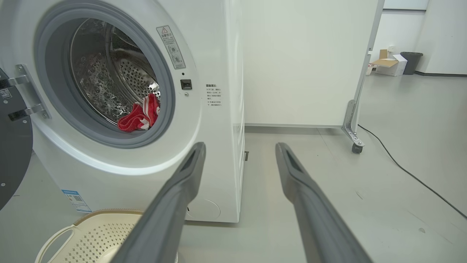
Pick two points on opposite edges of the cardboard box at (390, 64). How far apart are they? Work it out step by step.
Actual span ≈ 37.2 cm
Edge pixels: (377, 59), (403, 69)
Apparent span = √((403 − 377)² + (69 − 59)²) = 28 px
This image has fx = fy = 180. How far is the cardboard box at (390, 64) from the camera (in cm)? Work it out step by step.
Distance from the camera = focal length × actual span ÷ apparent span = 180 × 37.2 ÷ 28 = 239.1 cm
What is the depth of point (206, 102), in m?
0.363
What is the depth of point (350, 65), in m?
0.824
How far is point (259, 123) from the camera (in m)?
1.024
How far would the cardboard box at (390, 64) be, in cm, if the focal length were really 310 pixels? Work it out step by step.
Distance from the camera = focal length × actual span ÷ apparent span = 310 × 37.2 ÷ 28 = 411.9 cm
